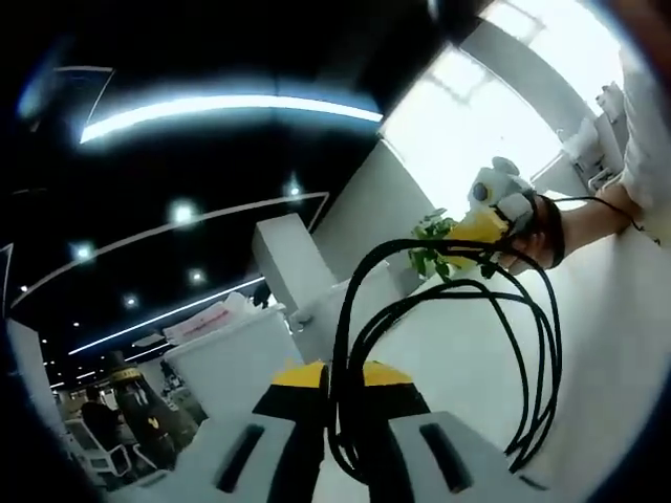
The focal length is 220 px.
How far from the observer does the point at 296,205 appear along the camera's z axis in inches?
143.14

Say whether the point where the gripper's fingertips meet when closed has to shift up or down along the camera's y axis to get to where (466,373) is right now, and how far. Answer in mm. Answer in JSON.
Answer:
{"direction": "down", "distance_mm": 103}

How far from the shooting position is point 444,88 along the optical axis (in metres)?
1.808

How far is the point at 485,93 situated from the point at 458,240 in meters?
2.607

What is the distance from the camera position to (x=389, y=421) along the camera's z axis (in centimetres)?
5.2

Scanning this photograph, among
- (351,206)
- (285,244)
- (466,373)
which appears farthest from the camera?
(351,206)

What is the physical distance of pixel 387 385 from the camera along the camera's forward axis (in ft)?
0.254

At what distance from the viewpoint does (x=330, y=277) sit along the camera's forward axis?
3.181m

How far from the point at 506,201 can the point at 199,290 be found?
16.720ft

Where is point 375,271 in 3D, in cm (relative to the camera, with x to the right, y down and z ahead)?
(12.6, 6.4, 84.9)

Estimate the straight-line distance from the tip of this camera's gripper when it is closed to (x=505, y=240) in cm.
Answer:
14.9

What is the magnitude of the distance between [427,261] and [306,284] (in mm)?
2197

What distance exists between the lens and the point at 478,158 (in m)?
1.894

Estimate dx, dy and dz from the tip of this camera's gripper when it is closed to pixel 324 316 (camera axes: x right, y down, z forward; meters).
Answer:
(-0.058, 0.150, 0.576)

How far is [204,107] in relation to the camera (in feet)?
3.753

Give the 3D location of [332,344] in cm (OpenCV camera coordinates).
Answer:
(-3.6, 30.9, 72.5)

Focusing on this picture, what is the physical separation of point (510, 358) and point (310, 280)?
9.549 ft

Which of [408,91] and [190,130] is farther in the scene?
[408,91]

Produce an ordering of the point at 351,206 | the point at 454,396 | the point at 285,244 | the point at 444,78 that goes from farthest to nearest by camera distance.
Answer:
the point at 351,206
the point at 285,244
the point at 444,78
the point at 454,396

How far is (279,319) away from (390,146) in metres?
2.794

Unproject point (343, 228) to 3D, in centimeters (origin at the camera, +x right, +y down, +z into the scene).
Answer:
(0.3, -47.2, 394.9)

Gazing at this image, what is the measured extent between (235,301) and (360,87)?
2650 millimetres

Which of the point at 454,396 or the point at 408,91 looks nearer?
the point at 454,396

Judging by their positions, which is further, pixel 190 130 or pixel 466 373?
pixel 190 130

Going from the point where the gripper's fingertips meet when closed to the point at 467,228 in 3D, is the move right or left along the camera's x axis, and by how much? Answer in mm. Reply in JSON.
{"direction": "right", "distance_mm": 84}

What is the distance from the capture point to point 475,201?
22.0 centimetres

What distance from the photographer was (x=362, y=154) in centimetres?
310.3
